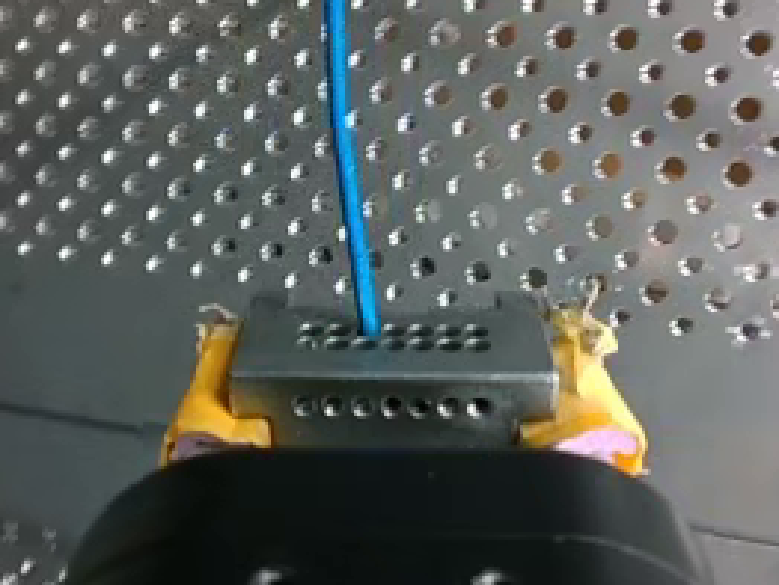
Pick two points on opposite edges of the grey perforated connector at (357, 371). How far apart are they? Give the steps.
Physical size ≈ 4.2 cm
Endpoints: (233, 371), (554, 371)
Apparent size = 554 − 233 = 321 px
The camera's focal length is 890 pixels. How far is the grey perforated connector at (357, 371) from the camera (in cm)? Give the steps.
Distance from the camera = focal length × physical size ÷ apparent size = 890 × 4.2 ÷ 321 = 11.6 cm
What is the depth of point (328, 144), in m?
0.325
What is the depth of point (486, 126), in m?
0.305
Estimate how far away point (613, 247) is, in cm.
30.0
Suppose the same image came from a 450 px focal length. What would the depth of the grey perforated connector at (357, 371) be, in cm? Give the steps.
Distance from the camera = focal length × physical size ÷ apparent size = 450 × 4.2 ÷ 321 = 5.9 cm
